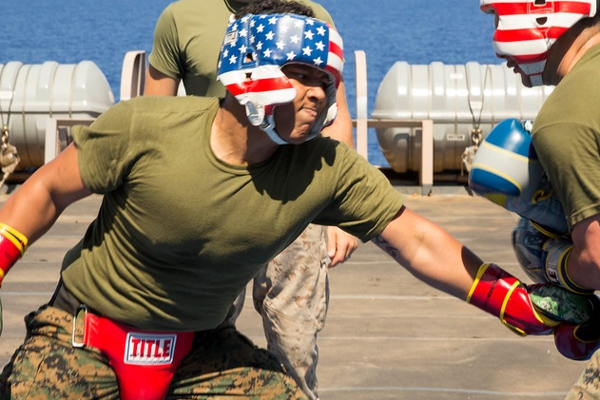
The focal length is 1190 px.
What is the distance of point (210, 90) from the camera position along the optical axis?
16.5 ft

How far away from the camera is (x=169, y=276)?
11.9 ft

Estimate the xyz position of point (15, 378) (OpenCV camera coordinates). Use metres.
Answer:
(-0.84, 0.53, 3.58)

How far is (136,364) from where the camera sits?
3.65 m

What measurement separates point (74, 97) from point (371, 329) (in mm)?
6187

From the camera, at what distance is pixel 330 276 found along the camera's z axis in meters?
8.87

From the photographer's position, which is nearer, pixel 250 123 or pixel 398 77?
pixel 250 123

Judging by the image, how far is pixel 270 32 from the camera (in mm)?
3521

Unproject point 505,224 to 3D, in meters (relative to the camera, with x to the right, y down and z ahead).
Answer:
(1.82, 0.22, 10.49)

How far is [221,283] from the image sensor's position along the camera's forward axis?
12.1 feet

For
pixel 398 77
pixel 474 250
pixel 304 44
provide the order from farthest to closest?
pixel 398 77
pixel 474 250
pixel 304 44

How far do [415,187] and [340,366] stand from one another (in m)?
5.62

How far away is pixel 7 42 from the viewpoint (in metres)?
79.5

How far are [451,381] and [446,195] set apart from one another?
18.9 ft

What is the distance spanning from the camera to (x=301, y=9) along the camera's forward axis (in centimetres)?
370

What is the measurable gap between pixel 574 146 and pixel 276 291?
2014 mm

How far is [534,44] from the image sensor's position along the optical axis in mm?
3567

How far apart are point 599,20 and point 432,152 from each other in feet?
27.2

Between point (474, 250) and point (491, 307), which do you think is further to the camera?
point (474, 250)

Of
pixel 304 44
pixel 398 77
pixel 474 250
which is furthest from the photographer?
pixel 398 77

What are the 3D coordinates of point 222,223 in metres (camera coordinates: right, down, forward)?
(-0.23, 0.07, 3.51)

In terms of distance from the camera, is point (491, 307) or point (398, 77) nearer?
point (491, 307)

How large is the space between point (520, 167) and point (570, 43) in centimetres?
41
